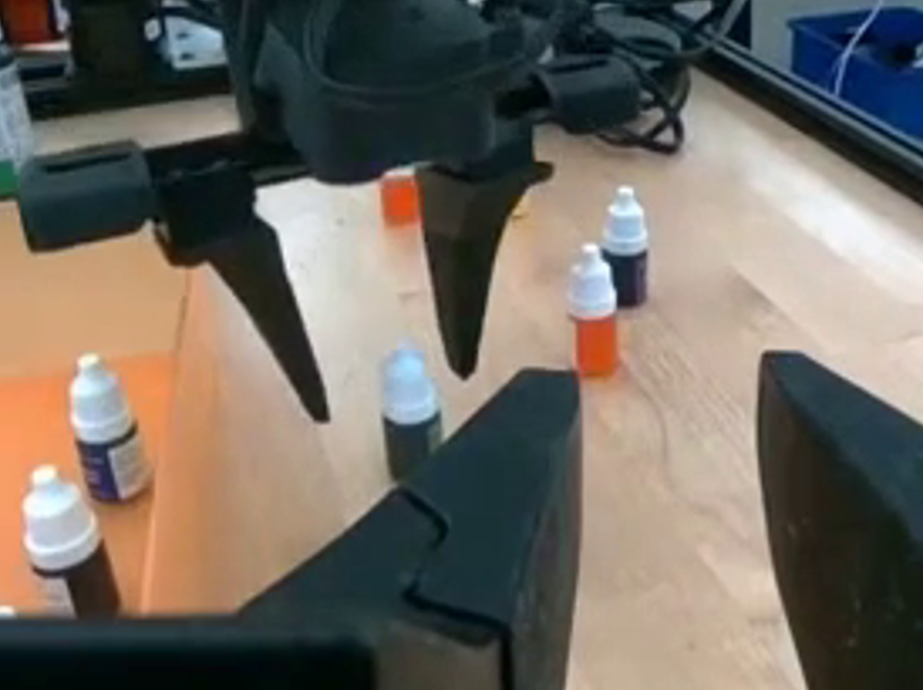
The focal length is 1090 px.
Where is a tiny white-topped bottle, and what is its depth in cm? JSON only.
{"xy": [106, 425], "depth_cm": 33.6}
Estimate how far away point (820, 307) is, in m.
0.44
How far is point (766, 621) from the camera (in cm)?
28.8
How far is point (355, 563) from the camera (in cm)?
6.3
